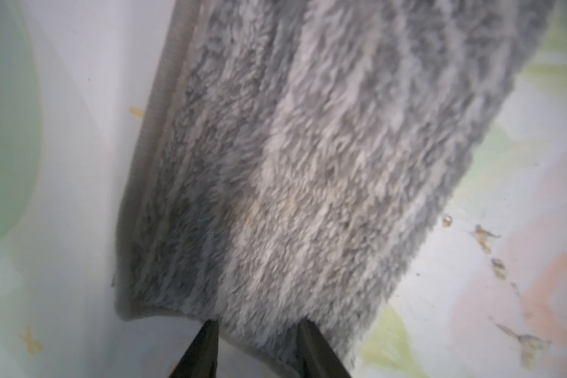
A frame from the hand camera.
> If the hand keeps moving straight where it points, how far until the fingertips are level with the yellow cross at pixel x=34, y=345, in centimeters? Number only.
2.5
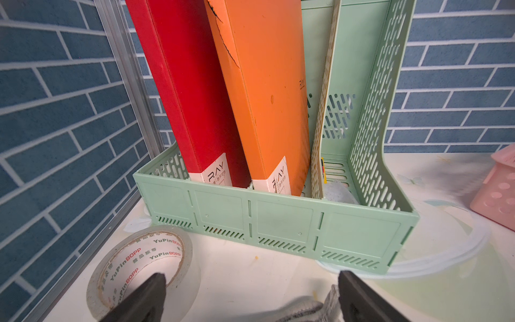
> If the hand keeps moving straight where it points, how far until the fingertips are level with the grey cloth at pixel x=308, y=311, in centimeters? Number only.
3.5
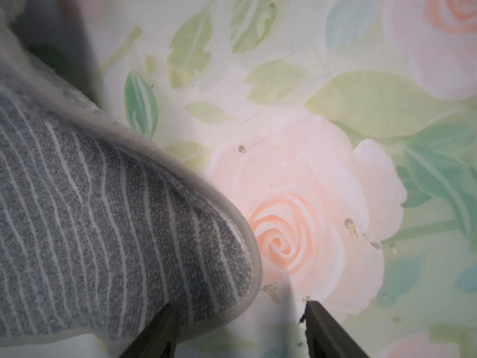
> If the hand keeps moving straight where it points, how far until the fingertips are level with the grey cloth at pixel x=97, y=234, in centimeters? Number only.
2.6
